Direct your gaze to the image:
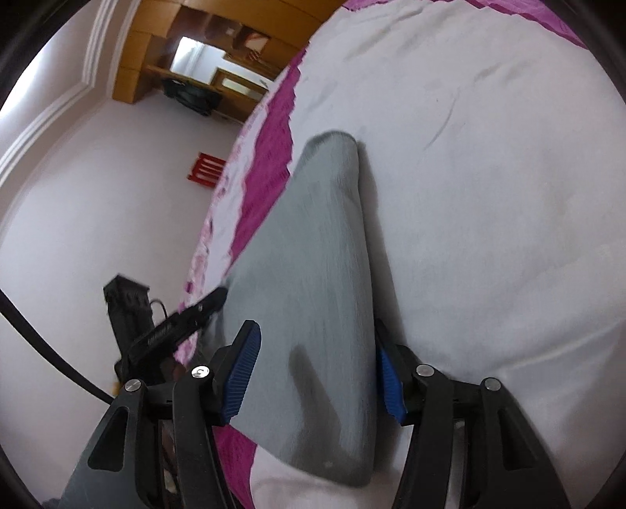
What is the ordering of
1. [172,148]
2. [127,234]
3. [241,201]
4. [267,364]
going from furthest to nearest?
[172,148] → [127,234] → [241,201] → [267,364]

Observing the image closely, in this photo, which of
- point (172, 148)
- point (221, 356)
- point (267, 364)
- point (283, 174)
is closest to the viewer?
point (221, 356)

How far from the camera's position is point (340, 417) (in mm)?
90

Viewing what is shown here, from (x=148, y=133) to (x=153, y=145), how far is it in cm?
23.5

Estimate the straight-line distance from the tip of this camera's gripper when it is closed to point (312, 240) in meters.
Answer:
0.053

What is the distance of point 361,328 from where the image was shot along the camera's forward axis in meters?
0.100

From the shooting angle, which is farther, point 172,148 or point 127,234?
point 172,148

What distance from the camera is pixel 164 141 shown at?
2.112 metres

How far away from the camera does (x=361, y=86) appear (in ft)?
0.590

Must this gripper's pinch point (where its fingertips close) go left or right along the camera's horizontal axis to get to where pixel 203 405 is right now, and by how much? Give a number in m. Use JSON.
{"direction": "left", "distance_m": 0.036}

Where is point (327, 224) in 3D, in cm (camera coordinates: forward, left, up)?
(13.5, -0.8, 2.1)

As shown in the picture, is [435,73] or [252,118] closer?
[435,73]

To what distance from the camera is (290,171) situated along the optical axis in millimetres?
257

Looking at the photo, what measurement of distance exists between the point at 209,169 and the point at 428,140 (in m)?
2.566

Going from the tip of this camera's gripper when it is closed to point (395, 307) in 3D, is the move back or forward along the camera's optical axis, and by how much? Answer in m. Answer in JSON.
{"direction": "back", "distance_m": 0.031}

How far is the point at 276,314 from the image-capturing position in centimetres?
16.2

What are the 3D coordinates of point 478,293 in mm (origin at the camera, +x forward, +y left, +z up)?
(68, -56, -10)

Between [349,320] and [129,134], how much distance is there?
311.5cm

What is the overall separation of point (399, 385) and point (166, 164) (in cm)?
274.9

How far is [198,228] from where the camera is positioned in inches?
81.09

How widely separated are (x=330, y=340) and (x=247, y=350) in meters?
0.039

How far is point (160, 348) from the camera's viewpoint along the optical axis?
214 mm

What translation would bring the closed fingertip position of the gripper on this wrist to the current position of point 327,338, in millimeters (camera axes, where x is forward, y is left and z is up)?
(-16, -5, 0)

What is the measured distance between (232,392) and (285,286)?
0.093 m

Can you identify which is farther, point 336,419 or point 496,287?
point 336,419

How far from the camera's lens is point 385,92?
0.477 feet

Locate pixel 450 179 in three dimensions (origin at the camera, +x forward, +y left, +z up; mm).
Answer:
(89, -59, 37)
